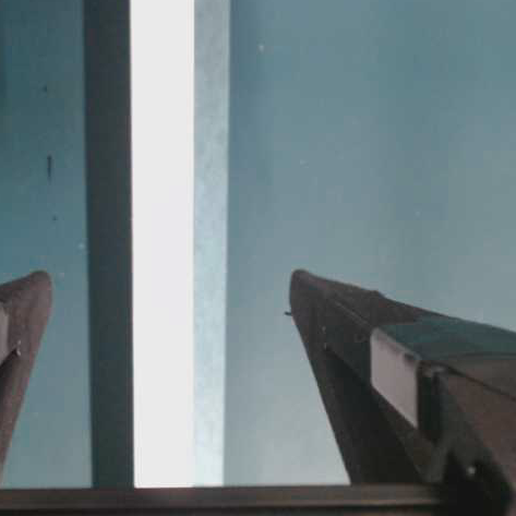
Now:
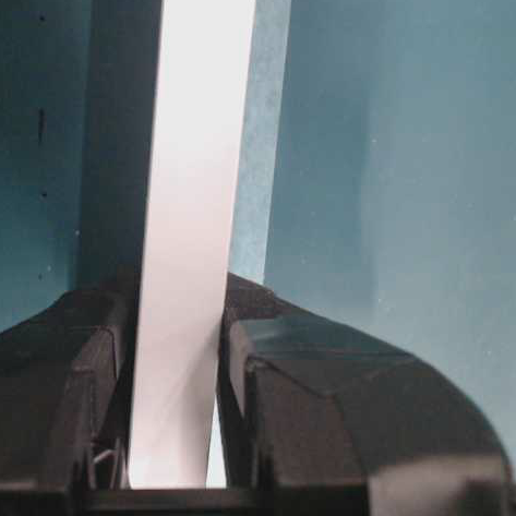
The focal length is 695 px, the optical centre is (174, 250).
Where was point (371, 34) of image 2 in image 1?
[293, 77]
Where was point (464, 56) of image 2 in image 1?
[366, 88]
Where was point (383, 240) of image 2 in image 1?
[317, 232]
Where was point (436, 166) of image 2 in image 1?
[353, 173]
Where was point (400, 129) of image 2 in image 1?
[323, 147]
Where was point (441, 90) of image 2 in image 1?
[351, 115]
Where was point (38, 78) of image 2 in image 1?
[46, 130]
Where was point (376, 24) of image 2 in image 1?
[297, 70]
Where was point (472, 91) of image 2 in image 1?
[375, 114]
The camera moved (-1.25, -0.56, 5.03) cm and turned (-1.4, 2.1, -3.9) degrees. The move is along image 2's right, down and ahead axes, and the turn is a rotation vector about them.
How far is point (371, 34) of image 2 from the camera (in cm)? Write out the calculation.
In image 1: (293, 77)
Lens distortion: small
With the camera's turn undone = (293, 77) rotated by (1.4, -2.1, 3.9) degrees = (280, 68)
Shift in x = 280 − 371 = -91 px
Pixels from centre = 280 − 174 = 106 px
Depth = (focal length × move right − pixels from centre × move ahead) ÷ shift = (695 × (-1.25) − 106 × 5.03) ÷ (-91) = (-868.75 − 533.18) ÷ (-91) = -1401.93 ÷ (-91) = 15.4 cm
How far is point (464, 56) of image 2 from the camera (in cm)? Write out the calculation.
In image 1: (366, 88)
Lens distortion: small
With the camera's turn undone = (366, 88) rotated by (1.4, -2.1, 3.9) degrees = (351, 84)
Shift in x = 351 − 464 = -113 px
Pixels from centre = 351 − 174 = 177 px
Depth = (focal length × move right − pixels from centre × move ahead) ÷ shift = (695 × (-1.25) − 177 × 5.03) ÷ (-113) = (-868.75 − 890.31) ÷ (-113) = -1759.06 ÷ (-113) = 15.6 cm
